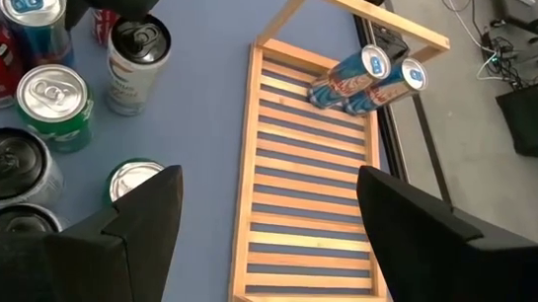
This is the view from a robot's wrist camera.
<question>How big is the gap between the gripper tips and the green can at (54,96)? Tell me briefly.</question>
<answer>Around 24.8 cm to the green can at (54,96).</answer>
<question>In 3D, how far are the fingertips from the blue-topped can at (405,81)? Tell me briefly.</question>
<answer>Estimated at 42.7 cm.</answer>
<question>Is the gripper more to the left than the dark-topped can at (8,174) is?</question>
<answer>No.</answer>
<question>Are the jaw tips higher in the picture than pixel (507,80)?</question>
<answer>No.</answer>
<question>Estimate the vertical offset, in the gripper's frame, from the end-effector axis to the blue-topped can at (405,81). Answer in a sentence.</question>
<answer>The gripper's vertical error to the blue-topped can at (405,81), expressed in its own frame, is 4.6 cm down.</answer>
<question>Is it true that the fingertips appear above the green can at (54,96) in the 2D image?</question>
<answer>No.</answer>
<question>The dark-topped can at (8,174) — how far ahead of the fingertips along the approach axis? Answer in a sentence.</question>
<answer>It's 10.1 cm.</answer>
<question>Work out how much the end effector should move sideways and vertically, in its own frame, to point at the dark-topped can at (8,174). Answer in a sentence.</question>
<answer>The gripper should go 17.8 cm left and 5.4 cm down.</answer>
